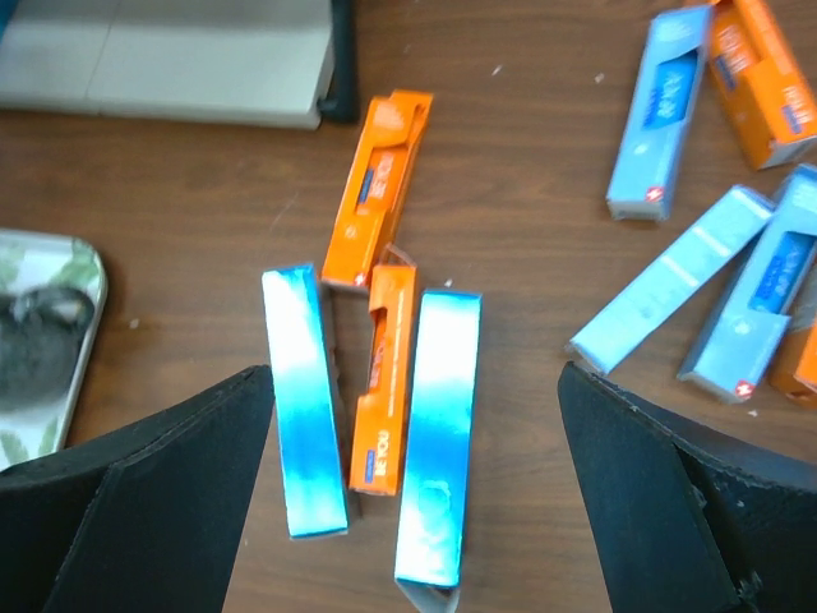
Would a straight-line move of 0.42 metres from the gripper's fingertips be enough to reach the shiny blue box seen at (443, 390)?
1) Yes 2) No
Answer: 1
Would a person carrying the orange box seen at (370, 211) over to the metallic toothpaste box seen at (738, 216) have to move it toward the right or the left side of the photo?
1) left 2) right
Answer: 2
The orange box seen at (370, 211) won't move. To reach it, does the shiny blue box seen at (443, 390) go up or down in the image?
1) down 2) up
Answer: 2
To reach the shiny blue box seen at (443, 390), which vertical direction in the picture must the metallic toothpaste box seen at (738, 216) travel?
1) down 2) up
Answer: 1
